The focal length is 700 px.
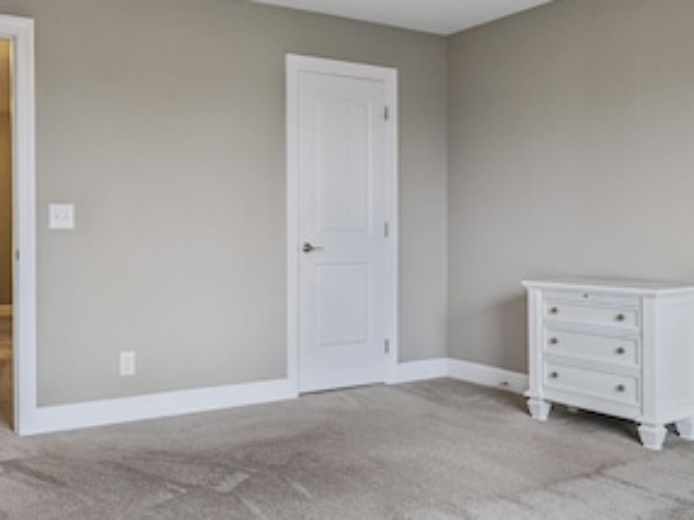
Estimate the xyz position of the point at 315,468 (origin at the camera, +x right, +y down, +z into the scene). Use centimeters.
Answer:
(-16, 89, 309)

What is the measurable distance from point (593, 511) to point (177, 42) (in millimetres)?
2972

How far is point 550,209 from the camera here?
450 centimetres

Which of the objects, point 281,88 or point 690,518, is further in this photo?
point 281,88

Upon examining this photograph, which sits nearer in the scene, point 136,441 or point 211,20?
point 136,441

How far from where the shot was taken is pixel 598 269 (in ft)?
14.0

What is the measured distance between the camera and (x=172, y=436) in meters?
3.41

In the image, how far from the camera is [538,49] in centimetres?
452

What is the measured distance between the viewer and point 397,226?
4822 mm

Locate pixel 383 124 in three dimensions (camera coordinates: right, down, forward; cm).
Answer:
(21, -91, 471)

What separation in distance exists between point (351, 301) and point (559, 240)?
1.29 m

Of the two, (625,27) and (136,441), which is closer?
(136,441)

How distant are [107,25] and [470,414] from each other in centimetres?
291

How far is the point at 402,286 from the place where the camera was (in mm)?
4877

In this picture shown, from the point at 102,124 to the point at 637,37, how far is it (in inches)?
114

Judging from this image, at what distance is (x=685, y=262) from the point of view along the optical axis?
12.7ft

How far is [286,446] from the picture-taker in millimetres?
3363

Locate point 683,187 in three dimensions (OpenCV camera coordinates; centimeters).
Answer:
(165, -38, 388)

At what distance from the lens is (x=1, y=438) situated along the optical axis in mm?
3234

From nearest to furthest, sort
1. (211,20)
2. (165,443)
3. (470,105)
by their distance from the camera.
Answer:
(165,443) → (211,20) → (470,105)

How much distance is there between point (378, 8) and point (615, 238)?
1.92m

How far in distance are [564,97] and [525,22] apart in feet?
1.91

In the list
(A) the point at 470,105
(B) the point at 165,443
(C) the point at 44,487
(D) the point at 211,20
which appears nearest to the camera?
(C) the point at 44,487
